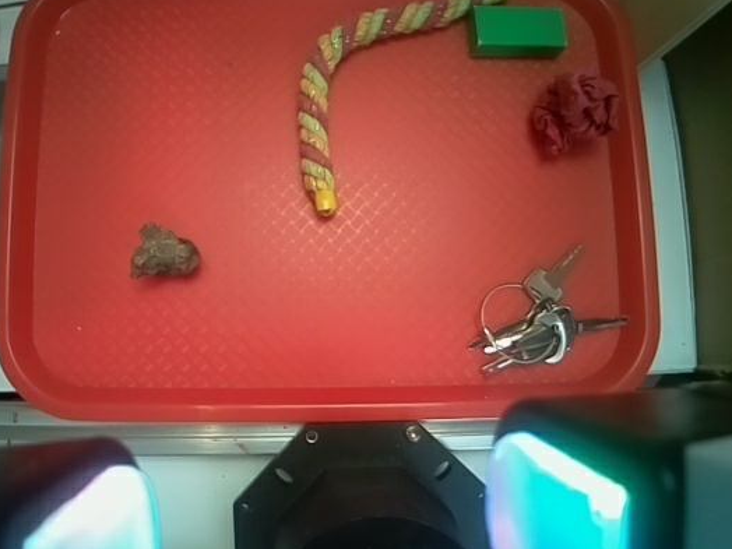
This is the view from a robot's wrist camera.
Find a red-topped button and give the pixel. There isn't a red-topped button in this view.
Distance of the tray at (157, 130) from the lens? No need to be exact. Use a full sentence. The camera is separated from the tray at (157, 130) by 11 inches.
Looking at this photo, what's the depth of the point at (309, 326)? No need to be exact. Use a full sentence. The estimated depth of the point at (309, 326) from the camera is 11 inches.
Find a green block. Give the pixel, then the depth in inches. (516, 31), 12 inches
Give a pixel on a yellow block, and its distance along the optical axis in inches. I can't see the yellow block here.
